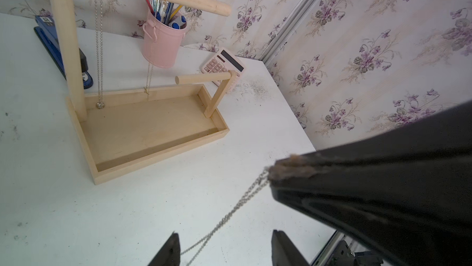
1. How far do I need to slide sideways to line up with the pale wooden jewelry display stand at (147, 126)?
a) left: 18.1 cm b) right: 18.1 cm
a)
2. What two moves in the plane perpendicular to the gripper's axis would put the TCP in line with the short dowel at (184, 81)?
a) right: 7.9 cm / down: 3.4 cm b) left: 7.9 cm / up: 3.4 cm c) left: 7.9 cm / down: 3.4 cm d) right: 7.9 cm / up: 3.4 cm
b)
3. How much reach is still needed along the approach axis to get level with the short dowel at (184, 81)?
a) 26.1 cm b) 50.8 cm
a)
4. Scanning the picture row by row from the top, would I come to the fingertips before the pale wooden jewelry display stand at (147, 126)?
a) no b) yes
a)
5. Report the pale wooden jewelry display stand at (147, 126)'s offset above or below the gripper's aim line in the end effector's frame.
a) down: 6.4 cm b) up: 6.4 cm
a)
